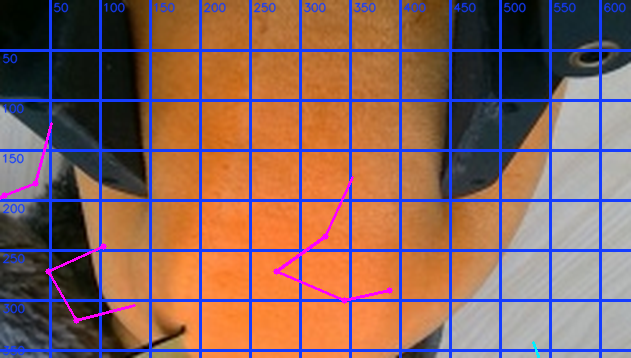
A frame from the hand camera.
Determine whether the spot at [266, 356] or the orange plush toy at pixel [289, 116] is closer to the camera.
The orange plush toy at pixel [289, 116]

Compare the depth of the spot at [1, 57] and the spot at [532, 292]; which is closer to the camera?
The spot at [1, 57]

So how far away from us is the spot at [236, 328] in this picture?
Approximately 9.6 centimeters

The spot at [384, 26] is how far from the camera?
Approximately 7.7 centimeters

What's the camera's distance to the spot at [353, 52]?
Approximately 7.8 centimeters

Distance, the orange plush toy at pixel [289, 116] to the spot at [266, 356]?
Approximately 4.8 centimeters

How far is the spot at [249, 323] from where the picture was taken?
Approximately 9.5 centimeters

